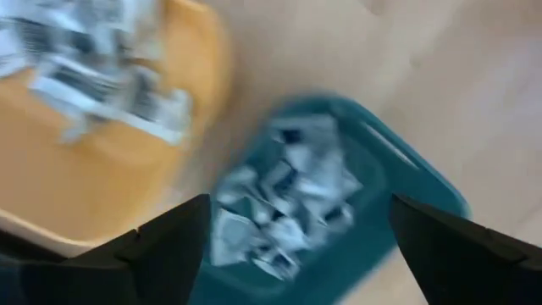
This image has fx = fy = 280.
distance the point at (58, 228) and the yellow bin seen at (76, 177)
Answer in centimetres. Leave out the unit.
4.2
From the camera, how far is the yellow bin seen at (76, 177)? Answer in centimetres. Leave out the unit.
17.5
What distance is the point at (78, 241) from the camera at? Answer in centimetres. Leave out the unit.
14.4
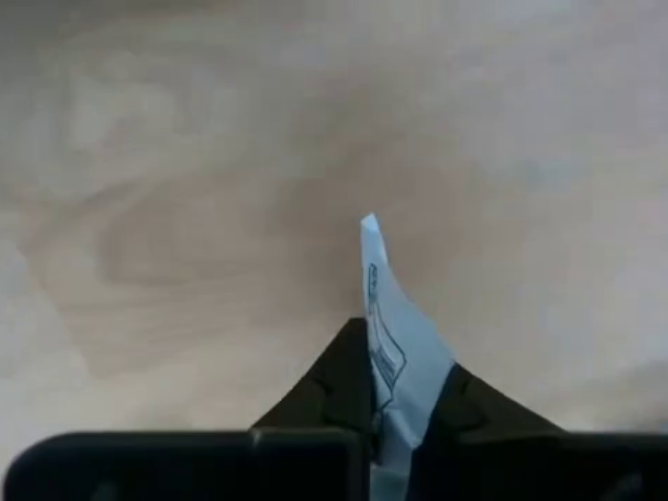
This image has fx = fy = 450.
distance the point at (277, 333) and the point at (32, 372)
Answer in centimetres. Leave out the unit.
6.9
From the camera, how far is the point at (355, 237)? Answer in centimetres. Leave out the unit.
10.9
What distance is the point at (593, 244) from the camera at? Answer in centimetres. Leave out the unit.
10.9
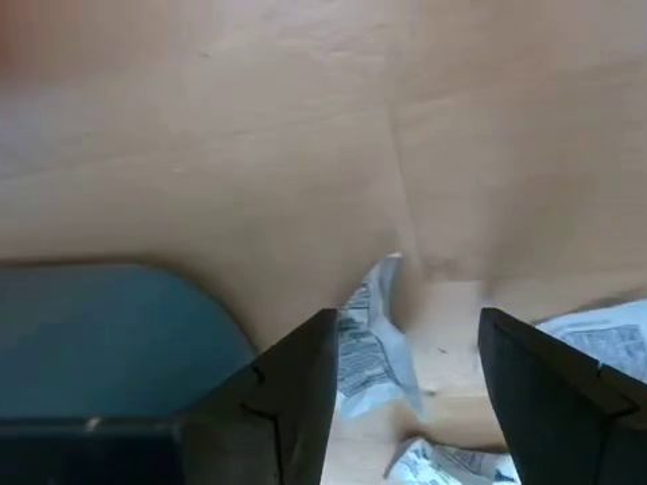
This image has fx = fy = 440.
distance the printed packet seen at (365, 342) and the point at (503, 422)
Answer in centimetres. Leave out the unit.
3.9
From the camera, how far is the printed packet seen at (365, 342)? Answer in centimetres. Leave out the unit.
11.4
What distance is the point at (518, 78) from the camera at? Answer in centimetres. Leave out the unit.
7.7
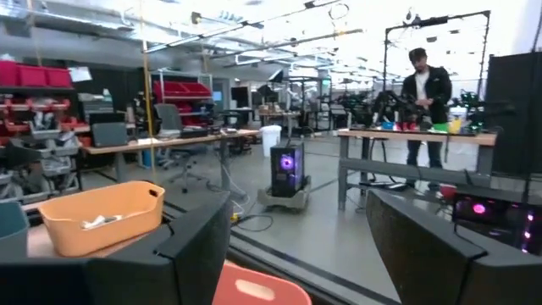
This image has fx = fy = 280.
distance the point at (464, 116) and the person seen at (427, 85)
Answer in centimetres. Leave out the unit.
76.1
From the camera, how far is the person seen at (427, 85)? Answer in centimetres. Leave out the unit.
252.2
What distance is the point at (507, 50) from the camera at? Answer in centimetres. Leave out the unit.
338.4
